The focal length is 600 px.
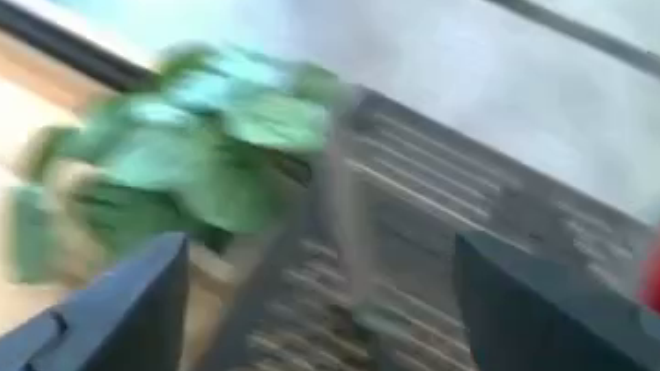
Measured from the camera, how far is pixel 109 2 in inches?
61.86

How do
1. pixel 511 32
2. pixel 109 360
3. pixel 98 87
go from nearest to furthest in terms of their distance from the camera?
1. pixel 109 360
2. pixel 98 87
3. pixel 511 32

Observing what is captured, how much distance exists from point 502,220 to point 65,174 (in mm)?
238

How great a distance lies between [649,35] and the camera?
1.900 metres

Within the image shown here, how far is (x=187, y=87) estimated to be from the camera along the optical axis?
312 millimetres

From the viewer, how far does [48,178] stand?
0.337 m

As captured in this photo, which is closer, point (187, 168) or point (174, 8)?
point (187, 168)

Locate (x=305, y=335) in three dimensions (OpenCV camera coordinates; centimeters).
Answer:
(-1.1, 6.1, 24.8)

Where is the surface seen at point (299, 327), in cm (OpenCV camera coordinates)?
(-1.3, 5.8, 24.9)

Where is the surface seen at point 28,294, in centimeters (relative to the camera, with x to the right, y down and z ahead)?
(-19.1, 6.9, 36.5)

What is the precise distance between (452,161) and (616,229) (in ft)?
0.266

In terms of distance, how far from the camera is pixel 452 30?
175.3 centimetres

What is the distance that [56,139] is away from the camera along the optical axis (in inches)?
13.94

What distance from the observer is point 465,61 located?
1702 mm

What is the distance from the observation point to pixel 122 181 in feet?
0.929

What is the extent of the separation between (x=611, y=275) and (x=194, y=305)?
0.777 ft

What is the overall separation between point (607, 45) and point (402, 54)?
0.646 m

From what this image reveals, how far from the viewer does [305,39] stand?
1634 millimetres

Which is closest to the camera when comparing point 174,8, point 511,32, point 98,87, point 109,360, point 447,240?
point 109,360

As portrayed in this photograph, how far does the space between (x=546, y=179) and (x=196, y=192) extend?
170 millimetres

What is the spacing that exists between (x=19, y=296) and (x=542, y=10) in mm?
1833

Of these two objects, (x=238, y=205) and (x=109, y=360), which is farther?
(x=238, y=205)

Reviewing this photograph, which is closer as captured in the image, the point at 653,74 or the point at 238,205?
the point at 238,205
